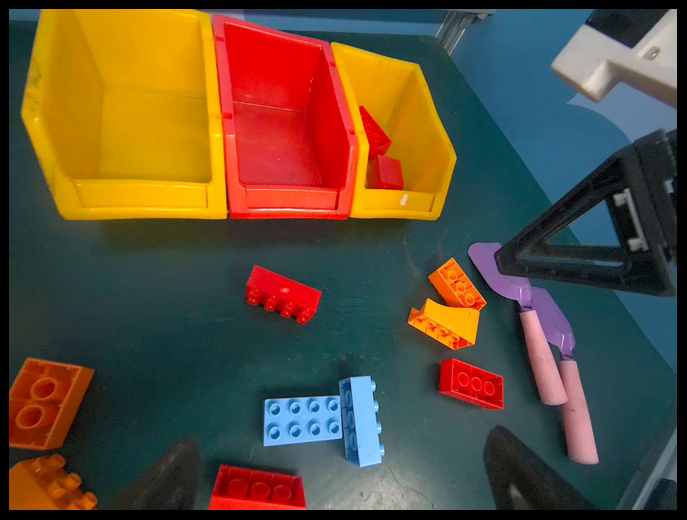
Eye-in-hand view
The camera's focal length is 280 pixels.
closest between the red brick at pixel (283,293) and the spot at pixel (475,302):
The red brick at pixel (283,293).
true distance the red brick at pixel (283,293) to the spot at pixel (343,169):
129 mm.
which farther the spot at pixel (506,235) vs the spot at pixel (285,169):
The spot at pixel (506,235).
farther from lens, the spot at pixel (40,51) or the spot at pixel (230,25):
The spot at pixel (230,25).
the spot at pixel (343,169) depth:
285 mm.
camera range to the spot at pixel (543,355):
322 mm.
